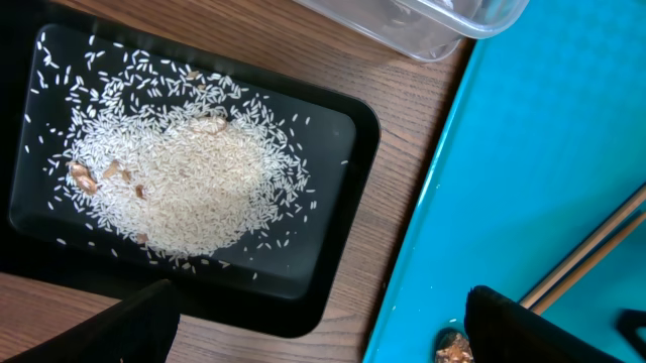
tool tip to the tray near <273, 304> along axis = 5.3 inches
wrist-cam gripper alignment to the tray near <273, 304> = 1.7 inches left, 5.7 inches down
